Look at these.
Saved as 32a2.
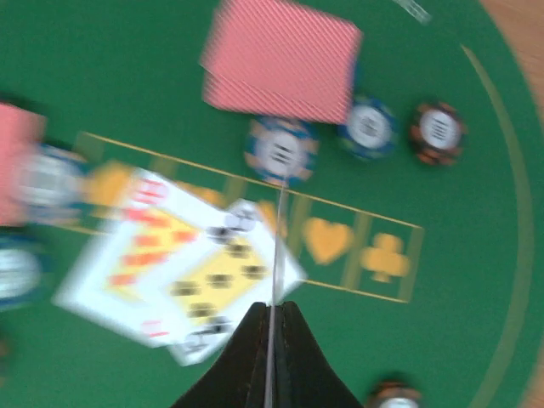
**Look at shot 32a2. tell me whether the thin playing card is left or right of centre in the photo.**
left

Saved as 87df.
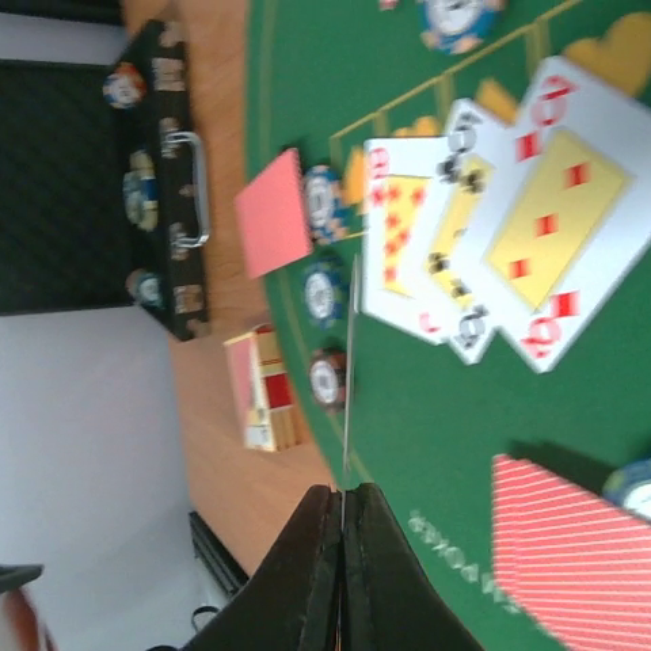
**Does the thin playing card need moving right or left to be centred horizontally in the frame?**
left

